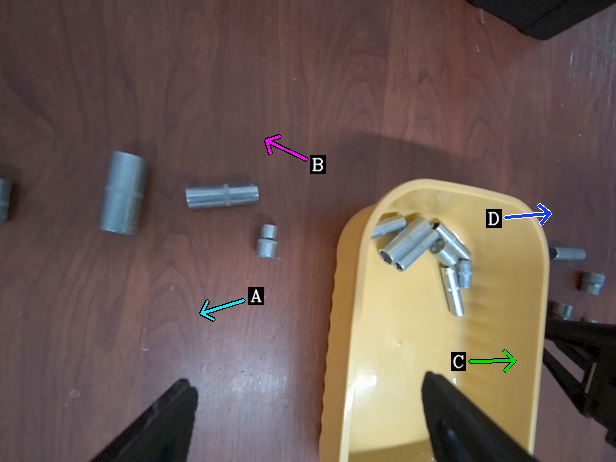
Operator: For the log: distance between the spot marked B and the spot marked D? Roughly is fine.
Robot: 13 inches
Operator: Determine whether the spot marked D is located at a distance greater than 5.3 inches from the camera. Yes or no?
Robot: yes
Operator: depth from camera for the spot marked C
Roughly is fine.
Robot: 8 inches
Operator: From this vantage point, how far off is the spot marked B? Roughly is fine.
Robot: 8 inches
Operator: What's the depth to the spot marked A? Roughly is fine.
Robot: 7 inches
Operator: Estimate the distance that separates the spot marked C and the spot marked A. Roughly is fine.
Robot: 10 inches
